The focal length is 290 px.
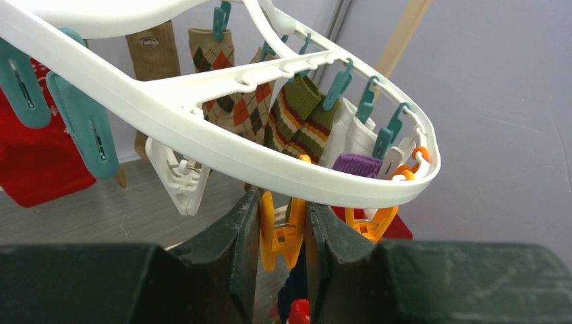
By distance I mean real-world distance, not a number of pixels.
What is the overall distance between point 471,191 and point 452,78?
235 mm

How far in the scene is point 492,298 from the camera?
0.100 ft

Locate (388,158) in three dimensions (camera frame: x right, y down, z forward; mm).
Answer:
(102, -6, 289)

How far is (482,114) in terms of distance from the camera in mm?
550

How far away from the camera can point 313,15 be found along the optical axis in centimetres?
71.6

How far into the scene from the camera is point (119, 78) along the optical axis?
10.7 cm

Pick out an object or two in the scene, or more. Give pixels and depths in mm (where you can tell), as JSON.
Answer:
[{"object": "orange peg", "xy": [283, 243], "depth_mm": 140}, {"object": "hanger", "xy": [222, 145]}]

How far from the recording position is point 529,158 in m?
0.510

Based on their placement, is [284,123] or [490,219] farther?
[490,219]

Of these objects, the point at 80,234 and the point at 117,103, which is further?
the point at 80,234

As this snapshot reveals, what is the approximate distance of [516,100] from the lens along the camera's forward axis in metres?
0.503

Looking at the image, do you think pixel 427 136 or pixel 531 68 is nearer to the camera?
pixel 427 136

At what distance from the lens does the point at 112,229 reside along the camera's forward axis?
0.544 m

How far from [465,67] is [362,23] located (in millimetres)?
280

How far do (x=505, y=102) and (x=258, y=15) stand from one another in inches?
19.59

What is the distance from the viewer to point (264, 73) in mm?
193

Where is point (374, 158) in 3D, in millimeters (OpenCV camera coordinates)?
(95, -6, 314)

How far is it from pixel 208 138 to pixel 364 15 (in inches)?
29.01
